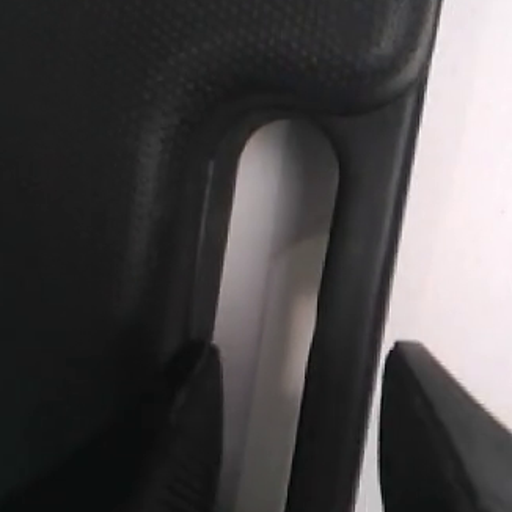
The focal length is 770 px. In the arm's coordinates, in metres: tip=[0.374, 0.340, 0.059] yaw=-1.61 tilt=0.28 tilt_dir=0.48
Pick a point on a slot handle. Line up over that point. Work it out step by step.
Slot handle: at (280, 316)
Spot straight below the gripper: (318, 375)
Offset right in the picture ≈ -0.012 m
Offset up in the picture ≈ 0.002 m
Picture right, in the arm's axes = (cos(yaw), sin(yaw)) = (cos(-1.61), sin(-1.61)) = (-0.039, -0.999)
Picture up, in the arm's axes = (-sin(yaw), cos(yaw)) = (0.999, -0.039)
Move = offset right · picture right + offset up · picture up = -0.012 · (-0.039, -0.999) + 0.002 · (0.999, -0.039) = (0.002, 0.012) m
Goal = tip + move = (0.374, 0.340) + (0.002, 0.012) = (0.376, 0.352) m
Distance to move = √(0.002² + 0.012²) = 0.012 m
Lined up before the move (within 0.02 m)? 0.012 < 0.02, so yes
